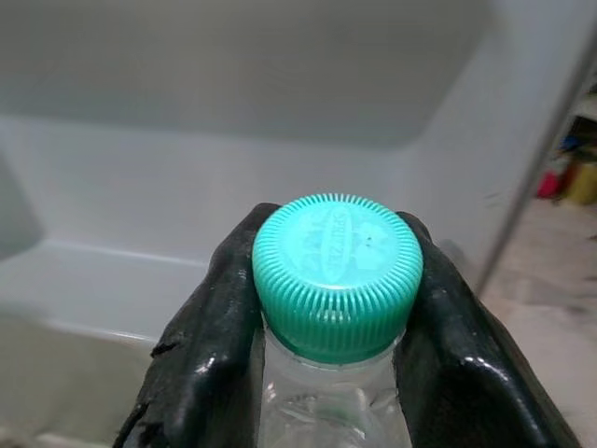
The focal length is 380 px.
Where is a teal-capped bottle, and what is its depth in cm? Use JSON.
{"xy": [339, 259], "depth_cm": 6.8}
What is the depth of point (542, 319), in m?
0.933
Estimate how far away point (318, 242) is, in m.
0.071
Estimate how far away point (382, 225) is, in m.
0.075
